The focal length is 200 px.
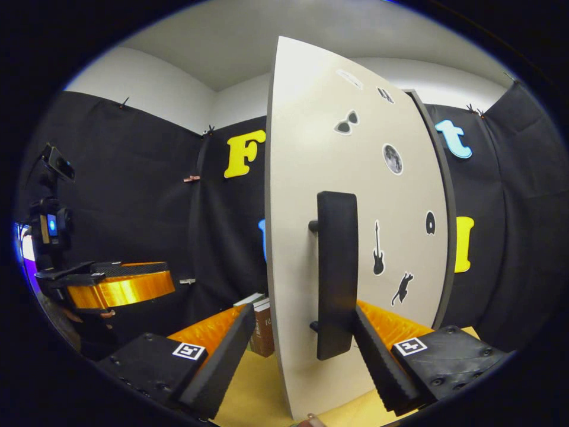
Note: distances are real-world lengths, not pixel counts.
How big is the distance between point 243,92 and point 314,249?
65.77 inches

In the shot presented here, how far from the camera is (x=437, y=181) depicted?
0.250 meters

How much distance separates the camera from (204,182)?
107.6 cm

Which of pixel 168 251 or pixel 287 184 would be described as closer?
pixel 287 184

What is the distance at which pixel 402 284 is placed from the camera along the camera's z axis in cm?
18.2

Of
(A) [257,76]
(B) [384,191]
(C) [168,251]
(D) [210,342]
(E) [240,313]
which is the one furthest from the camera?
(A) [257,76]

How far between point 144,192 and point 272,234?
1.098 meters

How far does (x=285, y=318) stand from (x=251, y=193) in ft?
2.834

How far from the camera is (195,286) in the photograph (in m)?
0.992

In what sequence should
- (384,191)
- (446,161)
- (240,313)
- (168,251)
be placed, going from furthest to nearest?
(168,251) → (446,161) → (384,191) → (240,313)

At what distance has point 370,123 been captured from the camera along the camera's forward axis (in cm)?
18.6

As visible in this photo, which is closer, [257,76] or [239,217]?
[239,217]

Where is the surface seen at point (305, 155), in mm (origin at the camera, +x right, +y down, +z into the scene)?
(16, -52, 143)

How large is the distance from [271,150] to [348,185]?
0.246 feet

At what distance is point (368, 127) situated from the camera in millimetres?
183

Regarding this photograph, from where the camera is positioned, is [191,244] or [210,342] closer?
[210,342]

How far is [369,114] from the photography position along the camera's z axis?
190 mm

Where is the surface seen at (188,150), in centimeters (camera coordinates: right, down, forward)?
(-63.9, -47.0, 108.8)

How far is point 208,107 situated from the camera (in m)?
1.314

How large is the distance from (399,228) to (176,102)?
5.388ft

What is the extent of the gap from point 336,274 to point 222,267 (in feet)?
3.180

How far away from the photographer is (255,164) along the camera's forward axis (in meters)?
0.954

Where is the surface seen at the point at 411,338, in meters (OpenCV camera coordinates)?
(0.067, 0.076, 0.064)
